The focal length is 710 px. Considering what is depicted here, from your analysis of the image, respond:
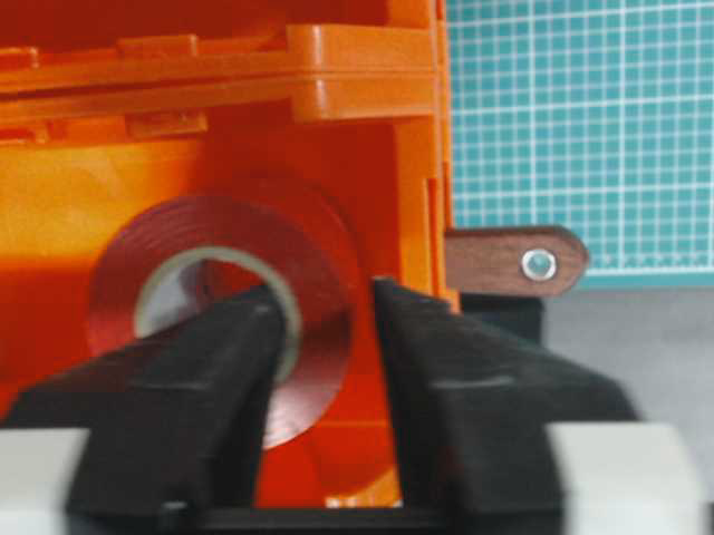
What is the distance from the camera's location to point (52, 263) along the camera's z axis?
249mm

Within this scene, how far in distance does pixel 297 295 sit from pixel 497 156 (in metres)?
0.32

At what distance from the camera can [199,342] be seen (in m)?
0.11

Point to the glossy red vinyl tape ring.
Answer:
[248,232]

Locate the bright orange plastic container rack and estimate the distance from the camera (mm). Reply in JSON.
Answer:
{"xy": [369, 77], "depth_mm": 164}

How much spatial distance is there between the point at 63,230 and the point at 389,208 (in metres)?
0.12

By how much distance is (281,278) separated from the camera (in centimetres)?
14.1

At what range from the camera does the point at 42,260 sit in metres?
0.25

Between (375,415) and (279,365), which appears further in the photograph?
(375,415)

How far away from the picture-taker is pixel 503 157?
0.44 meters

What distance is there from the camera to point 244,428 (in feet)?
0.39

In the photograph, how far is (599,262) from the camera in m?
0.44

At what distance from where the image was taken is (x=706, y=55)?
0.40 meters

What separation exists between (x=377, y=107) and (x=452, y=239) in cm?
11.2

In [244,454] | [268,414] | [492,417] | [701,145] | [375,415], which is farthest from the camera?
[701,145]

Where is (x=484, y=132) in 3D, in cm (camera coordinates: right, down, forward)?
(8.7, -8.1, 43.8)

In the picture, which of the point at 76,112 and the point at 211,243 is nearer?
the point at 211,243

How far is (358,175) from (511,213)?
24.9cm

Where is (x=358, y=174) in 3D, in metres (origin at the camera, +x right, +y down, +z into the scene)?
(0.005, -0.027, 0.219)
